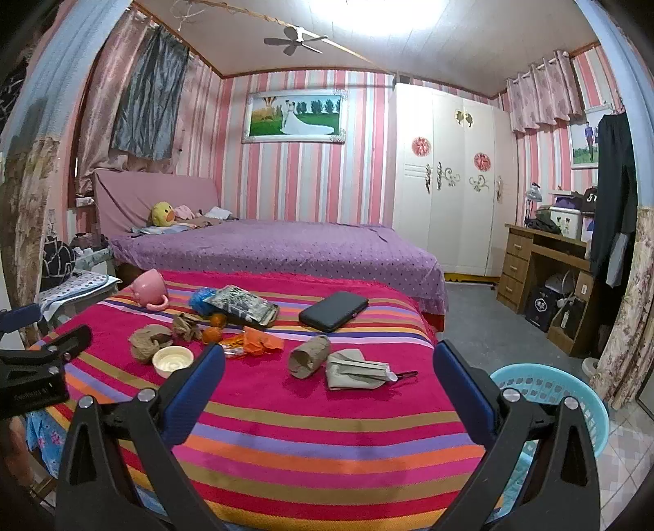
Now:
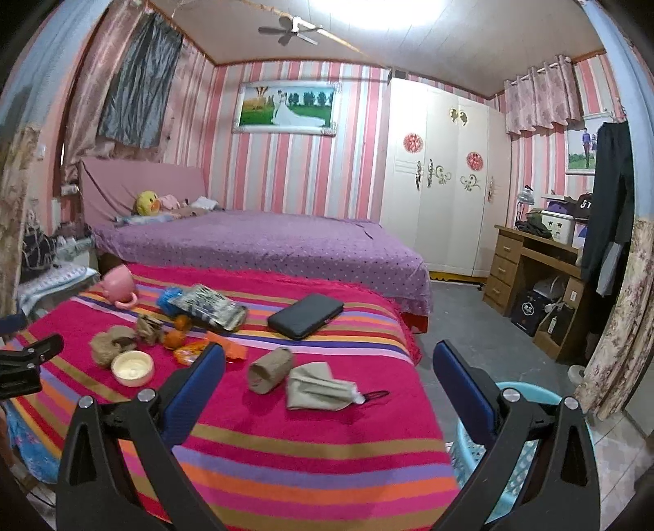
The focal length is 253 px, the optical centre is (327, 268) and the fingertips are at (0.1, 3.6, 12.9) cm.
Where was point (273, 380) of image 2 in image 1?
[312, 366]
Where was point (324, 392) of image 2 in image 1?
[362, 372]
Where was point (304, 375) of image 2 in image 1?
[341, 359]
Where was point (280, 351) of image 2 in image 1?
[318, 339]
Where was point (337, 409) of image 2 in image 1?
[373, 388]
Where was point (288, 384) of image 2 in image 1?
[327, 367]
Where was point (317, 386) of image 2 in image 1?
[355, 367]
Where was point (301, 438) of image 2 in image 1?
[342, 415]
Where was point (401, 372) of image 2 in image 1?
[427, 356]
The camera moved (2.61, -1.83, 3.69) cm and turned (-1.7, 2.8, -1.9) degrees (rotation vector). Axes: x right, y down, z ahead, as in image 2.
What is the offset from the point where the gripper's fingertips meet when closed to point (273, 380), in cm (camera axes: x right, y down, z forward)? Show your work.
Match in image 1: (312, 366)
Lens distortion: too large to triangulate
Estimated depth ≈ 26.0 cm
Right of the camera ≈ -6.1 cm
Down from the camera ≈ 12.7 cm
From the fingertips = (right, down, depth) − fingertips = (-6.1, 12.7, 26.0) − (0.1, 3.6, 12.9) = (-6.2, 9.1, 13.1) cm
Between the fingers? no
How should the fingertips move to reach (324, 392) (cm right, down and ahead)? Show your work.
Match in image 1: (362, 372)
Lens distortion: too large to triangulate
Estimated depth ≈ 25.9 cm
Right of the camera ≈ -0.4 cm
Down from the camera ≈ 13.9 cm
From the fingertips = (right, down, depth) − fingertips = (-0.4, 13.9, 25.9) − (0.1, 3.6, 12.9) = (-0.5, 10.3, 13.0) cm
Between the fingers? no
